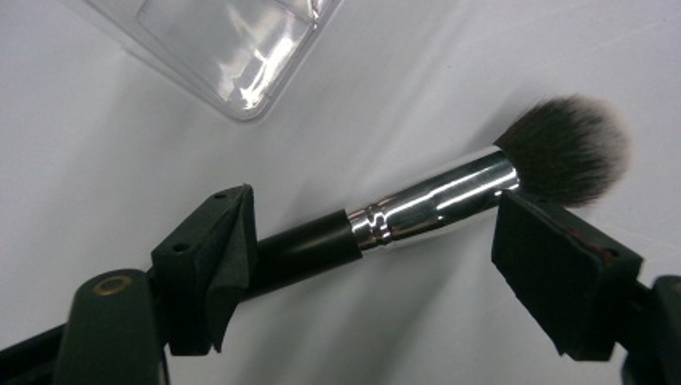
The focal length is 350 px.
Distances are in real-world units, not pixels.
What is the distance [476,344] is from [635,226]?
6.8 centimetres

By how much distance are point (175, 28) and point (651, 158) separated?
0.171 meters

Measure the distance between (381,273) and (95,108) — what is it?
0.115m

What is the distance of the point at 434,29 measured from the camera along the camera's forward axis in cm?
12.2

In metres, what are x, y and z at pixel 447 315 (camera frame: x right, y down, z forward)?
(0.036, 0.041, 0.117)

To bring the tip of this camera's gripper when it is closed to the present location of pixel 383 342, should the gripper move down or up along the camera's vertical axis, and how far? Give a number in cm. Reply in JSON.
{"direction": "down", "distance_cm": 4.3}

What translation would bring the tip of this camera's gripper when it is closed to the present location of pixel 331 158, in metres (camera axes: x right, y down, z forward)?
(-0.013, -0.019, 0.006)

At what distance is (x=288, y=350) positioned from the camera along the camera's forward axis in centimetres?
11.6

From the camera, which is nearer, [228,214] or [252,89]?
[228,214]

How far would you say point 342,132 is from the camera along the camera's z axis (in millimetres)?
120

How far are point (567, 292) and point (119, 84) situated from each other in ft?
0.476

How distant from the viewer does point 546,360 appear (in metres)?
0.116

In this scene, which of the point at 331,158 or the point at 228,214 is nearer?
the point at 228,214

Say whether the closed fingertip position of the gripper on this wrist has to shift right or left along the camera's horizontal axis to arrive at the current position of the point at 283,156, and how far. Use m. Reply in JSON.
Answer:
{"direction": "left", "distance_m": 0.029}

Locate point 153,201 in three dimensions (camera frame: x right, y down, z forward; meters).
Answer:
(-0.064, 0.003, 0.119)

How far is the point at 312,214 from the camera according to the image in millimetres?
119

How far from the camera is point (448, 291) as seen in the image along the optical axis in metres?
0.117

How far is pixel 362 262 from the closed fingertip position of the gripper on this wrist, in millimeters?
17

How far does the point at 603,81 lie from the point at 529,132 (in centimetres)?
4.6

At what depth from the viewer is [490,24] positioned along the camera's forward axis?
12.2cm

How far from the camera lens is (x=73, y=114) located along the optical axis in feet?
0.398

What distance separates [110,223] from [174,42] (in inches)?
2.63

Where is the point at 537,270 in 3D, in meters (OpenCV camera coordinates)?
(0.042, 0.017, 0.075)

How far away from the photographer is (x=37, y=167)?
0.120m

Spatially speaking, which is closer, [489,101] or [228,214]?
[228,214]
